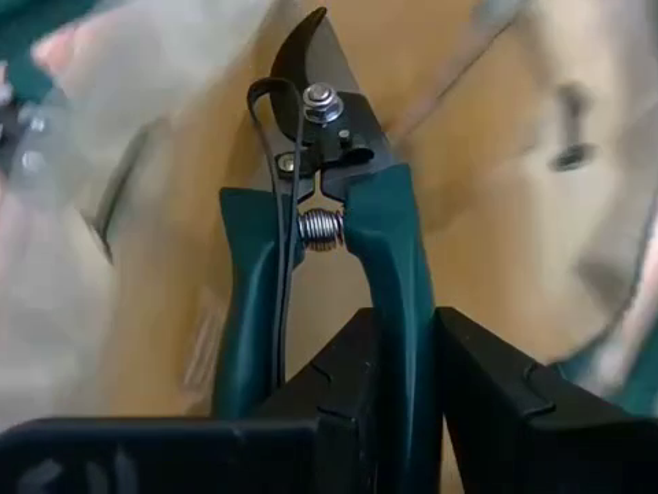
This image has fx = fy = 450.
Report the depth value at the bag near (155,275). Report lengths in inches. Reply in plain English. The estimated depth of the bag near (155,275) from the camera is 8 in.
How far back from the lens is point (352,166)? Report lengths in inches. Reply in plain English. The distance between the lens and point (352,166) is 5 in.
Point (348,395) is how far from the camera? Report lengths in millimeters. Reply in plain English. Point (348,395) is at a depth of 63 mm.
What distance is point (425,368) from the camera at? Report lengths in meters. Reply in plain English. Point (425,368) is at a depth of 0.09 m.
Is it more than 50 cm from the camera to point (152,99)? no
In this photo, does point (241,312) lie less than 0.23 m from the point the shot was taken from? yes
